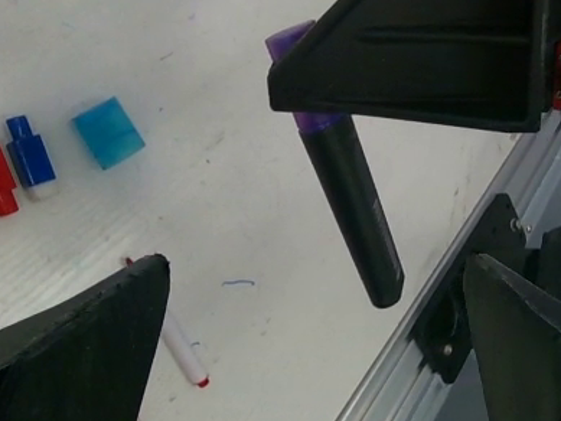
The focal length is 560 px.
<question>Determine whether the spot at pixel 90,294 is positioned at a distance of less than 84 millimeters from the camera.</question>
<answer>nope</answer>
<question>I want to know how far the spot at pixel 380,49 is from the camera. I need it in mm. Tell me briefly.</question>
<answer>Somewhere near 147 millimeters.</answer>
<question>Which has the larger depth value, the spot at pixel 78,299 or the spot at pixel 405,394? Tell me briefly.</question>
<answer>Probably the spot at pixel 405,394.</answer>
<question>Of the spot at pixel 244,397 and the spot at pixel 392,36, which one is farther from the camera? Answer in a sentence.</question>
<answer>My answer is the spot at pixel 244,397.</answer>
